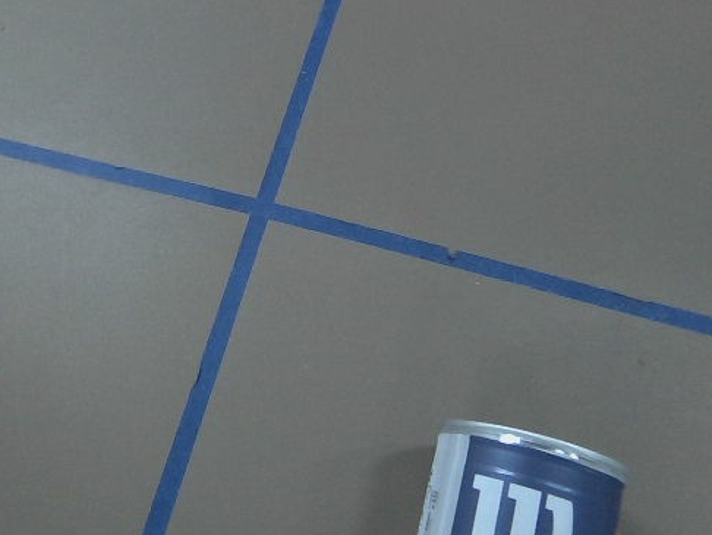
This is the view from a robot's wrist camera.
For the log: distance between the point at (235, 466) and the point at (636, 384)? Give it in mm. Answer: 197
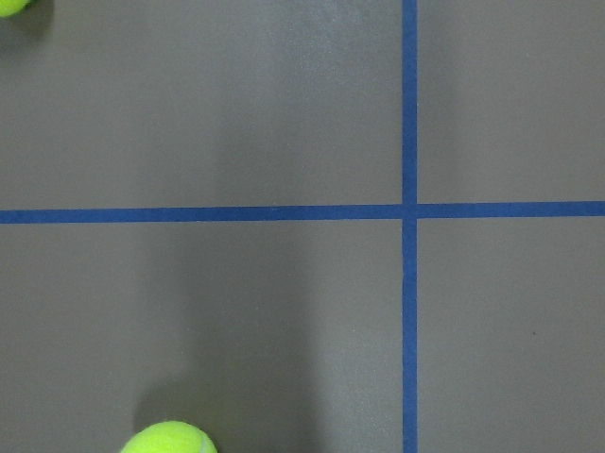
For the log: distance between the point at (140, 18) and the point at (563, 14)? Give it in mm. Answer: 305
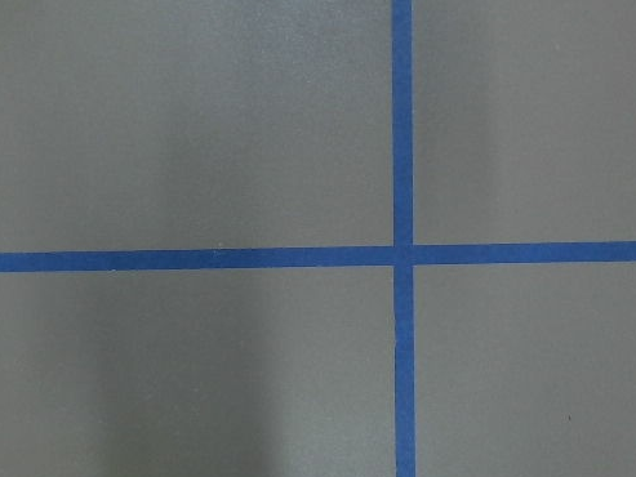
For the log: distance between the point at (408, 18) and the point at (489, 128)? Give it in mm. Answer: 69
